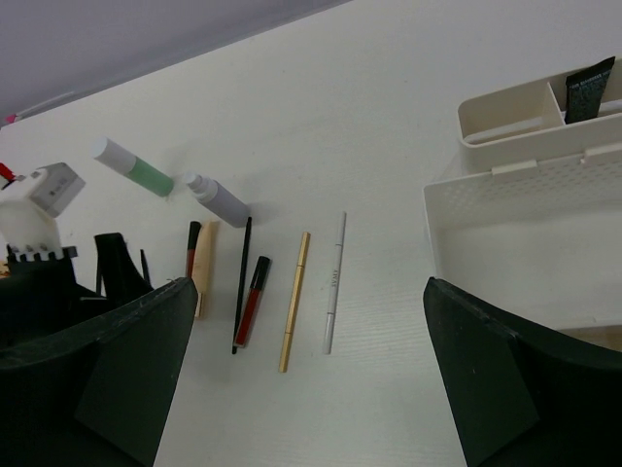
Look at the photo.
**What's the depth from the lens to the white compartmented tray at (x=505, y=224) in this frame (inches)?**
14.1 inches

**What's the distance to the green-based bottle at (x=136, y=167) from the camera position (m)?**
0.488 metres

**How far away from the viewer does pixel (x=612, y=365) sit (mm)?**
64 millimetres

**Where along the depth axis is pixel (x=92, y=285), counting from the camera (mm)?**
541 millimetres

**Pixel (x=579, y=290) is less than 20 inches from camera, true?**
Yes

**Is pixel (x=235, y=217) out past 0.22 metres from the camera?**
Yes

